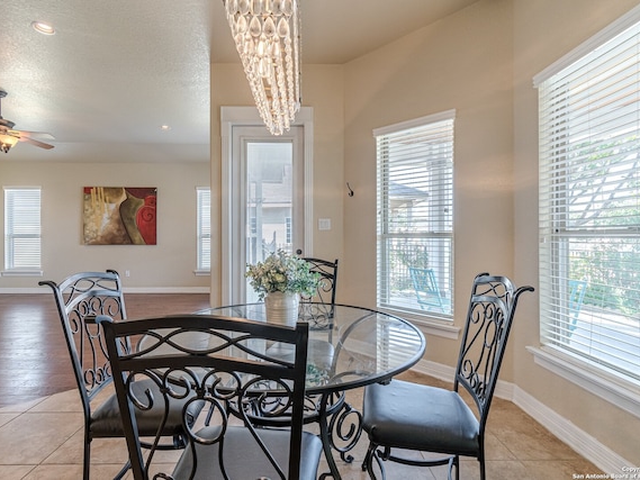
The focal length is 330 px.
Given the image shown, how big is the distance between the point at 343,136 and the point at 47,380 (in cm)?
336

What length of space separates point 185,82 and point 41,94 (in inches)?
73.4

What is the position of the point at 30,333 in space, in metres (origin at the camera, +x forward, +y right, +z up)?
(3.94, -3.59, -1.16)

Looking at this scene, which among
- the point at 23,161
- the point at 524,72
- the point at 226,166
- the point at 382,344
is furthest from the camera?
the point at 23,161

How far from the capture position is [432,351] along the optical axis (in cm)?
276

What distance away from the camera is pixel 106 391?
2.42 meters

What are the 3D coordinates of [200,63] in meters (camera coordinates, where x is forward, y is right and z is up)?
(3.13, -1.16, 1.71)

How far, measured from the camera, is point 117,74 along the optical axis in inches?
131

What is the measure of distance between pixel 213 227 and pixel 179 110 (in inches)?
88.4

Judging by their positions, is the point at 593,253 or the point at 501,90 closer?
the point at 593,253

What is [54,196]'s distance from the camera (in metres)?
6.61

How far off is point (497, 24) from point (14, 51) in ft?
13.2

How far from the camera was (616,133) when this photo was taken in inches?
65.4

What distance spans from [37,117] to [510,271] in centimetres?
620

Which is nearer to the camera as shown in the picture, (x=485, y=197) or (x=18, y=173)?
(x=485, y=197)

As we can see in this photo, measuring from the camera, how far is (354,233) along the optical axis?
3167 millimetres

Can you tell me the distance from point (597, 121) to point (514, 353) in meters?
1.54

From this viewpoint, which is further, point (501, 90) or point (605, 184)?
point (501, 90)

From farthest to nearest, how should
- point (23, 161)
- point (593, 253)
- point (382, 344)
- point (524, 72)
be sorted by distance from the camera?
point (23, 161)
point (524, 72)
point (593, 253)
point (382, 344)

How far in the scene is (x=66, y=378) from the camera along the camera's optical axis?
8.80 feet

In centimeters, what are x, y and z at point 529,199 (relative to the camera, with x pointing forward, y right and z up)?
(222, 138, 27)

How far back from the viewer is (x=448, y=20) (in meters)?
2.61

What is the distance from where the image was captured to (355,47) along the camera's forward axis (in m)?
2.96
